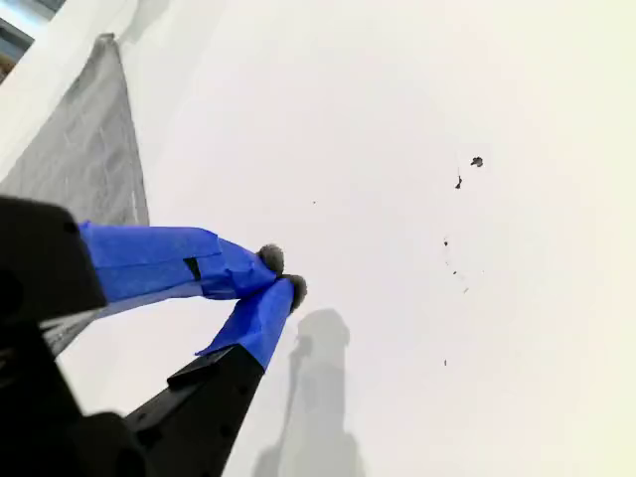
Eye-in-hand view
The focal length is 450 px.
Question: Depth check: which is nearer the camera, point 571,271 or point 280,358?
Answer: Point 571,271 is nearer.

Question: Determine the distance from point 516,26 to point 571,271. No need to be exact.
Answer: I get 9 cm.

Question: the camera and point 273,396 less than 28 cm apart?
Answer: Yes.

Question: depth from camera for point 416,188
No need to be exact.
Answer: 15 cm, roughly.

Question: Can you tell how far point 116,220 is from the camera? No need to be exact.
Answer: It's roughly 27 cm from the lens.

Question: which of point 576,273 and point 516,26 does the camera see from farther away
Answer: Point 516,26 sits farther back.

